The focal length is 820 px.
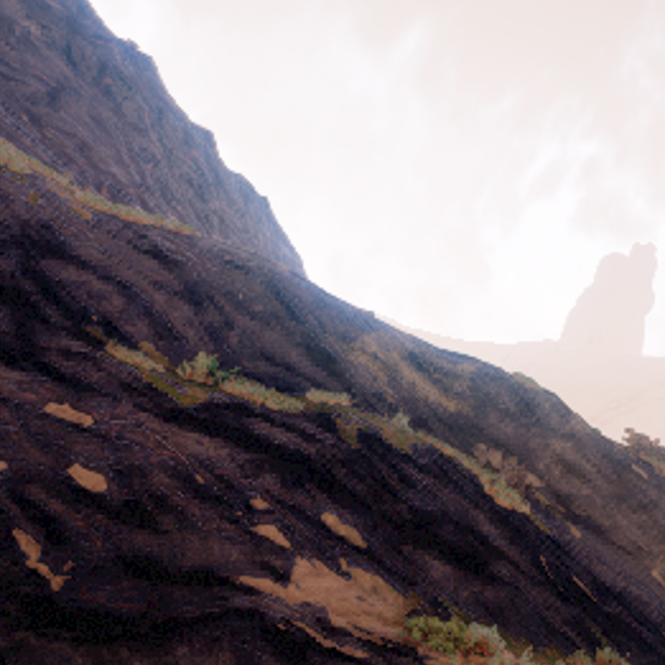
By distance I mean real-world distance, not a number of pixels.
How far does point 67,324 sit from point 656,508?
12096 mm

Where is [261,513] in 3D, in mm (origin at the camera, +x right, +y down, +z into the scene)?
(-691, 1806, 7839)

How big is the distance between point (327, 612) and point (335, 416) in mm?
4595

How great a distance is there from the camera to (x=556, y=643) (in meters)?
8.59

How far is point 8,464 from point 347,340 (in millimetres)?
8551

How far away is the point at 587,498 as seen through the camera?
15.1 m

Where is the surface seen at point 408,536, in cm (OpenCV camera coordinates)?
(86, 230, 883)

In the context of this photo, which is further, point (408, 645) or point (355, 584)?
point (355, 584)

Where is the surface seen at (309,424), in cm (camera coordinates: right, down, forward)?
(-28, 121, 1026)

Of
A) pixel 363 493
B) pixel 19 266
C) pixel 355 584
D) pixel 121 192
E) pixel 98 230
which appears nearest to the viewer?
pixel 355 584

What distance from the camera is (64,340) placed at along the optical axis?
10.2 m

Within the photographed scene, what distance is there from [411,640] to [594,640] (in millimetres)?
4221

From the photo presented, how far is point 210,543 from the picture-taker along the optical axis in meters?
7.02

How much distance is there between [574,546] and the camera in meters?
11.8

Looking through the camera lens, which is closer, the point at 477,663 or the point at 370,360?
the point at 477,663

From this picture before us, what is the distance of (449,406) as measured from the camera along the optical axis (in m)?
15.0

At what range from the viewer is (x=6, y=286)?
10.8 meters

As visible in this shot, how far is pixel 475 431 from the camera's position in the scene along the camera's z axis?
14.7m

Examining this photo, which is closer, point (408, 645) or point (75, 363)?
point (408, 645)

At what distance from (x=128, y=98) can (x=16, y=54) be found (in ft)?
18.0

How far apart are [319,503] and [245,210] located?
3717cm

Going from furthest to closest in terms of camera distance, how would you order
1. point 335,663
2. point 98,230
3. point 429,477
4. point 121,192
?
point 121,192, point 98,230, point 429,477, point 335,663

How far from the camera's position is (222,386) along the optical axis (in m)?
10.8
